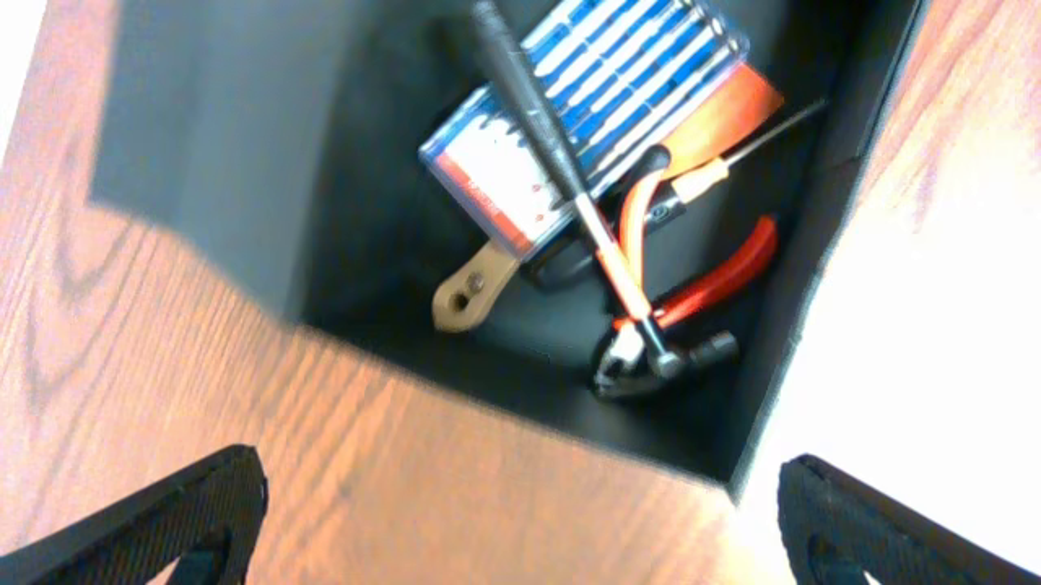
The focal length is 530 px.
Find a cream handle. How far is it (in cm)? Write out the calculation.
Position in the image: (467, 293)
Opposite edges: (457, 274), (490, 307)
Span in pixels = sqrt((490 - 457)^2 + (307 - 274)^2) = 47 px
Real span ≈ 2.3 cm
Distance = focal length * real span / span in pixels = 530 * 2.3 / 47 = 25.9 cm
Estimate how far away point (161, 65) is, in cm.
32.9
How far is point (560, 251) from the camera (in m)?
0.24
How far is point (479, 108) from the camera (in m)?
0.23
